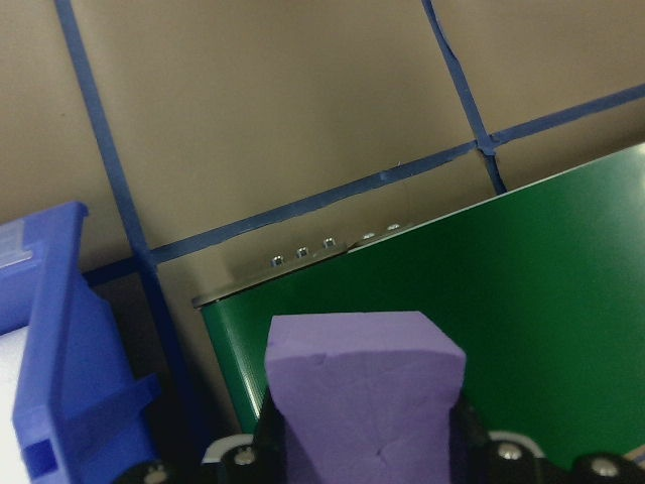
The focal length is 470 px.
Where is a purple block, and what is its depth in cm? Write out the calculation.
Location: (366, 383)
Endpoints: (273, 397), (457, 397)
Span in pixels = 457 - 273 = 184 px
Real span ≈ 5.3 cm
Distance = focal length * real span / span in pixels = 470 * 5.3 / 184 = 13.5 cm
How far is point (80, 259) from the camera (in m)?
0.288
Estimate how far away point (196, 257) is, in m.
0.296
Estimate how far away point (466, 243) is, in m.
0.242
